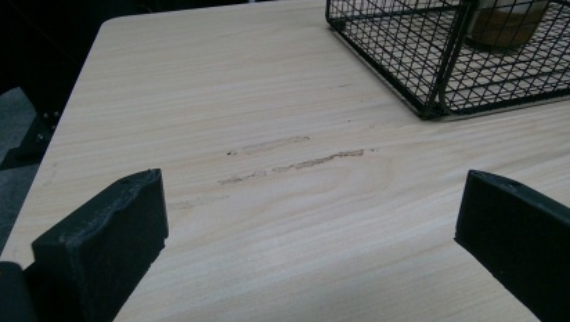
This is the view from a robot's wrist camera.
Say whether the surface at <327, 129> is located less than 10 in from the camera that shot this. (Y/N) Y
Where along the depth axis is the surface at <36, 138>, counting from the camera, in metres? I'd say 1.193 m.
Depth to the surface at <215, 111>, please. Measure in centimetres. Close to 24.0 cm.
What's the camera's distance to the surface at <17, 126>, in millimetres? Around 1301 mm.
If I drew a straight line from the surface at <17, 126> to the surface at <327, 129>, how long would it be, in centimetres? It comes to 162.0 cm.
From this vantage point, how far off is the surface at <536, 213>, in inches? Somewhere near 2.4 in.
